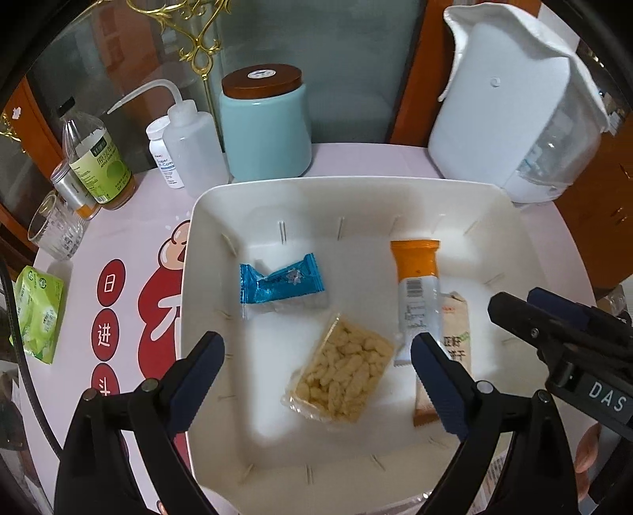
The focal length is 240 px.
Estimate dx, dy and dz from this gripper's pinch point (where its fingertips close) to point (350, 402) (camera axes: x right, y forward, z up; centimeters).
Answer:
(2.8, 3.6, -6.9)

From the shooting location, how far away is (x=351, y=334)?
7.64 inches

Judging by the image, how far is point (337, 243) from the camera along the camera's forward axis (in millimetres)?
259

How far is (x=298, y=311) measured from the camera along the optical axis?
0.228 metres

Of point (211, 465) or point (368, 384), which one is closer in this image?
point (211, 465)

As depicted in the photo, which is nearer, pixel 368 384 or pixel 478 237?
pixel 368 384

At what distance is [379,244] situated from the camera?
261 mm

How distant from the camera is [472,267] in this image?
25.6 cm

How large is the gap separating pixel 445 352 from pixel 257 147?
285mm

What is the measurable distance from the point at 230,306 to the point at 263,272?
0.158ft

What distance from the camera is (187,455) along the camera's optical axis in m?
0.158

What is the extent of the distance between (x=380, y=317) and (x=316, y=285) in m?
0.070

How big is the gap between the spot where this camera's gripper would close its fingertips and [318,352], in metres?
0.065

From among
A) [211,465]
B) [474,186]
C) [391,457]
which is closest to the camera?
[211,465]

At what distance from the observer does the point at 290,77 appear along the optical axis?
0.191 m

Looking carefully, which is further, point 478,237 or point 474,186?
point 478,237

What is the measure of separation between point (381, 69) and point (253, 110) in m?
0.223

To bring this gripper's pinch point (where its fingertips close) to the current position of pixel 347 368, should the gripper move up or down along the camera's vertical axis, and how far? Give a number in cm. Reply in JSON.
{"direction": "down", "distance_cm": 4.4}

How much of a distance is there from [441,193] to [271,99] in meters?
0.190

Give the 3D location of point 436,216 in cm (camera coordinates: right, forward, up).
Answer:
(13.7, 24.4, 5.8)

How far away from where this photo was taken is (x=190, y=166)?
235mm

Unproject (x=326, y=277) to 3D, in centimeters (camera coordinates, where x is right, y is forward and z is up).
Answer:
(1.2, 24.4, -0.9)

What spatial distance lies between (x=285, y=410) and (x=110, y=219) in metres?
0.359

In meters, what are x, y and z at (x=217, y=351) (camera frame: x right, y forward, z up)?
(-0.044, 0.100, -0.038)

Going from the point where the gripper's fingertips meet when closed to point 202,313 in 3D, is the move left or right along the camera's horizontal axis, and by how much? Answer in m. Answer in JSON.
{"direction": "left", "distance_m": 0.080}

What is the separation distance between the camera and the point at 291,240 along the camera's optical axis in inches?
10.02

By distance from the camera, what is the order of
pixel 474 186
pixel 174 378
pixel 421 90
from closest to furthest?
pixel 174 378 → pixel 474 186 → pixel 421 90
